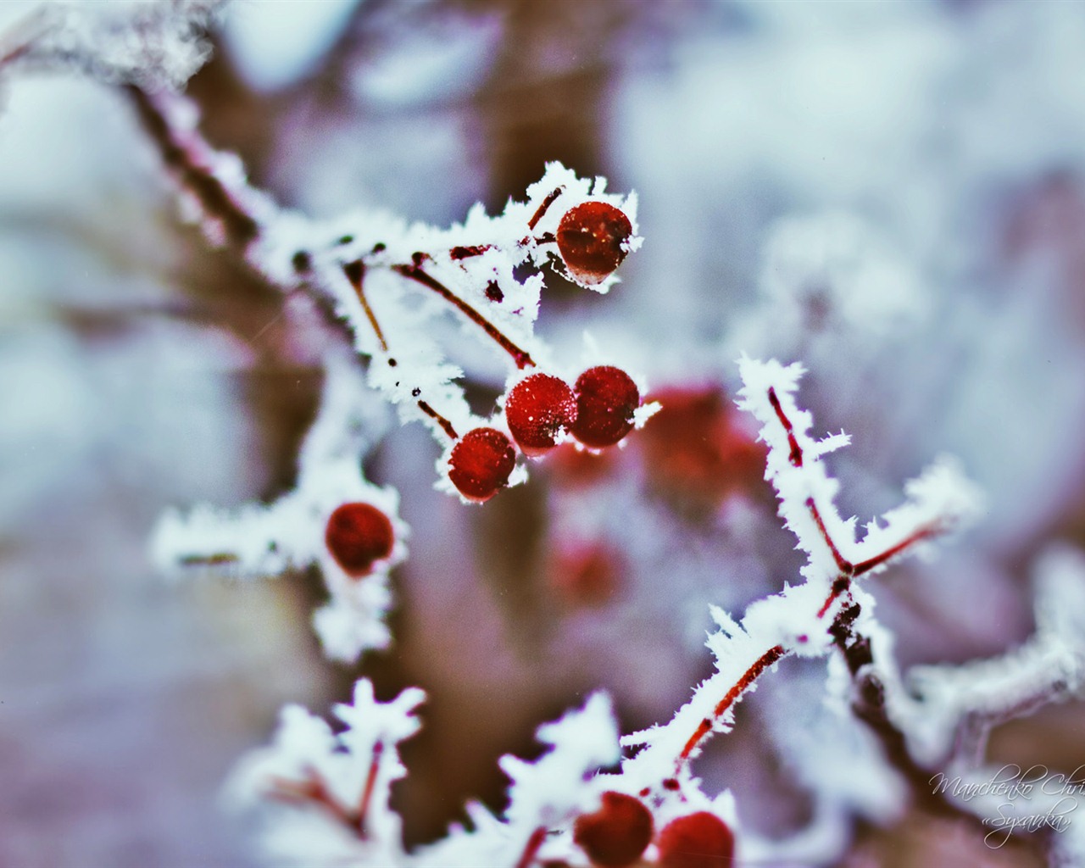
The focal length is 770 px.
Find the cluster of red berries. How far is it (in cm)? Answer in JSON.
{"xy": [543, 425], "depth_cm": 9.1}
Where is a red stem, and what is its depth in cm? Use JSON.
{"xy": [467, 312], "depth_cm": 8.9}
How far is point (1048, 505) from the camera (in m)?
0.11
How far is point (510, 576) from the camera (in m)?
0.11
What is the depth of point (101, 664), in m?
0.11
